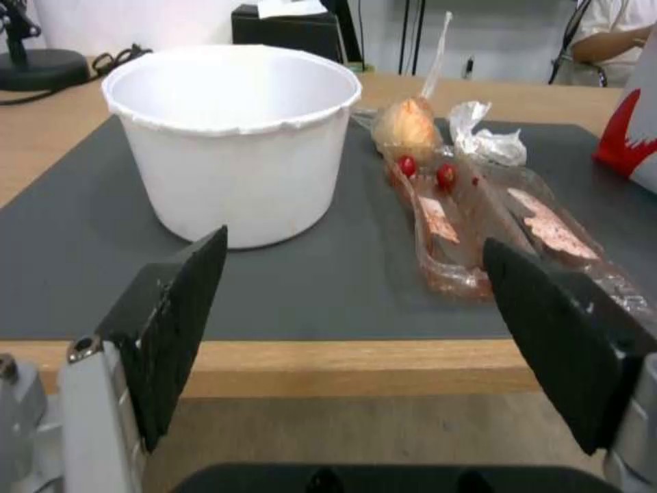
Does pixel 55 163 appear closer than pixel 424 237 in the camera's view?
No

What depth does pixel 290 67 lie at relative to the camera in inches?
15.67

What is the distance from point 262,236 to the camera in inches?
11.41

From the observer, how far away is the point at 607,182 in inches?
17.42

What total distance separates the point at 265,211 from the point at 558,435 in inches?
47.69

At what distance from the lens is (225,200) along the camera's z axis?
261mm

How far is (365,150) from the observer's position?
17.83 inches

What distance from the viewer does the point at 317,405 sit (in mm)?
1082

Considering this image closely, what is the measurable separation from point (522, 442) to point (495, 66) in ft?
8.846

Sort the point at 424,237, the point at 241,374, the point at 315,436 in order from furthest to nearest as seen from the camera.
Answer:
1. the point at 315,436
2. the point at 424,237
3. the point at 241,374

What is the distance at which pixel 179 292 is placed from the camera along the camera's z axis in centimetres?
9.4

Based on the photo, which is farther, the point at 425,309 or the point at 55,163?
the point at 55,163

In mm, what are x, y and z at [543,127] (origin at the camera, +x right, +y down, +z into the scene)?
(379, -159, 580)

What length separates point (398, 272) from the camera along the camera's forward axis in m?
0.286

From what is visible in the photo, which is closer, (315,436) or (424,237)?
(424,237)

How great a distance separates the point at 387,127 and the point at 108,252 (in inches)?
12.47

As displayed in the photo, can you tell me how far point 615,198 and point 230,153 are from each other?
46.2 centimetres

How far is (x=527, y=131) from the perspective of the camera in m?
0.559

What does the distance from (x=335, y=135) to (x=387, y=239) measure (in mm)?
89

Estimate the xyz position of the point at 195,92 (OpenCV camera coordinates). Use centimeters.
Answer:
(-15.3, -13.5, 38.1)

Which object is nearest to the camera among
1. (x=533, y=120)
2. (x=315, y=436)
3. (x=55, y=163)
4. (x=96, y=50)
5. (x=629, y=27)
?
(x=55, y=163)

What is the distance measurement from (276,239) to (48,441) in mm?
231

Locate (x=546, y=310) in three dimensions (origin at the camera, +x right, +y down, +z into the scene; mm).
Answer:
(60, 13, 91)
